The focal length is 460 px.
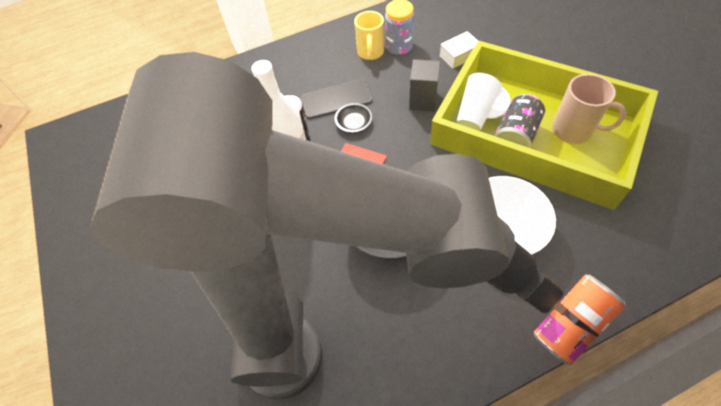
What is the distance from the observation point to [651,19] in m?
1.151

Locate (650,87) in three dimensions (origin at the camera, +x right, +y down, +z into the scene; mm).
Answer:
(652, -259, 1037)

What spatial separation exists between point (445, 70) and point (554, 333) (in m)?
0.675

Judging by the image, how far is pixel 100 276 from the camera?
2.878ft

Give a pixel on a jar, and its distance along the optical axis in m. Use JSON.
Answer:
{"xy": [399, 26], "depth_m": 1.066}

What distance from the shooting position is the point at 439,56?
3.707ft

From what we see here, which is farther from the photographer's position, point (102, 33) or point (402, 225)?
point (102, 33)

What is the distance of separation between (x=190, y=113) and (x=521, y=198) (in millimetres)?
735

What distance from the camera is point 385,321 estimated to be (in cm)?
79.8

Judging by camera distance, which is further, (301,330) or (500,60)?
(500,60)

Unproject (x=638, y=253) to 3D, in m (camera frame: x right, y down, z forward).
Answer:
(0.503, 0.091, 0.835)

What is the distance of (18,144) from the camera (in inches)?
80.47

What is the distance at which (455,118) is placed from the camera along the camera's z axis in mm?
1022

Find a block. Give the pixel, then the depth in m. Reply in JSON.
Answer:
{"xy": [458, 49], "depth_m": 1.086}

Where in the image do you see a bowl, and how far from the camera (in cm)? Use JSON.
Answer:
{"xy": [353, 118], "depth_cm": 103.9}

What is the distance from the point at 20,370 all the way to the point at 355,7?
2100 millimetres

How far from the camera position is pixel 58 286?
872mm

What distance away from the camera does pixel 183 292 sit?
2.790 feet

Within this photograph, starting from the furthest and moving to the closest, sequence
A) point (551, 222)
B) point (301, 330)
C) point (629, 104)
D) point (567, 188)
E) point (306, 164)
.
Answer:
point (629, 104), point (567, 188), point (551, 222), point (301, 330), point (306, 164)

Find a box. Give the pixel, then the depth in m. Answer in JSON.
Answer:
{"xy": [423, 85], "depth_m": 0.976}

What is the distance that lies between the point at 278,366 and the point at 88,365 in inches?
15.62
